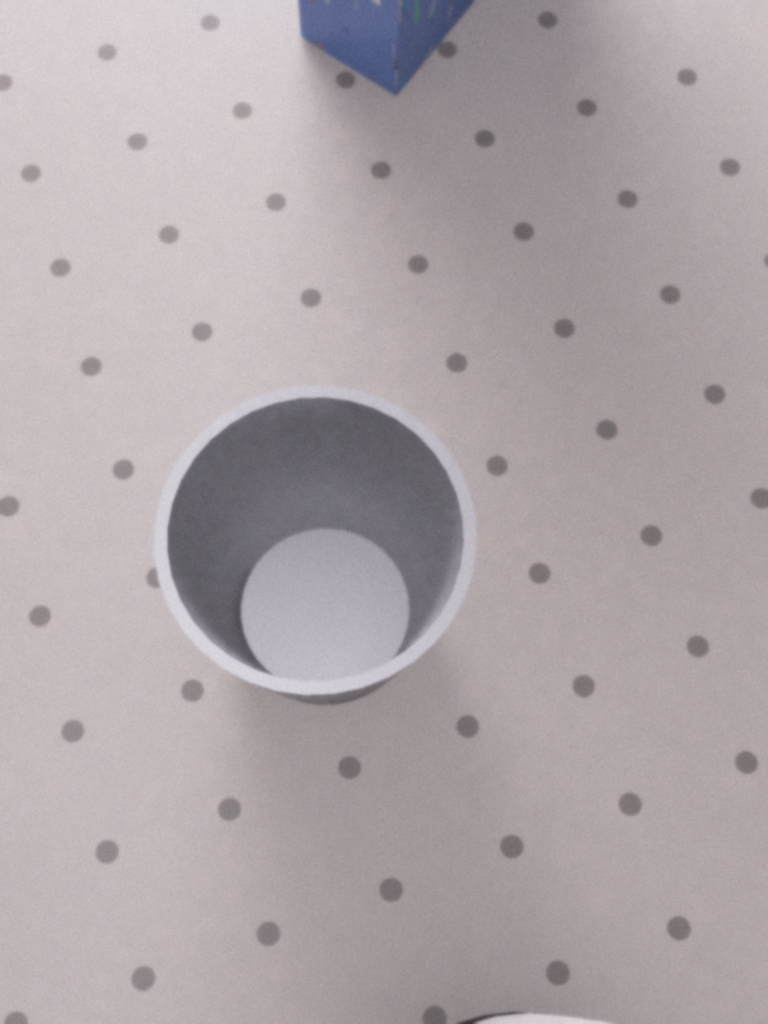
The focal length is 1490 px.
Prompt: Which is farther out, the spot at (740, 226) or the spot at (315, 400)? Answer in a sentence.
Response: The spot at (740, 226) is further away.

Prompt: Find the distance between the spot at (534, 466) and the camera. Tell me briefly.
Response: Around 43.4cm.

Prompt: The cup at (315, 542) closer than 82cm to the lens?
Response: yes

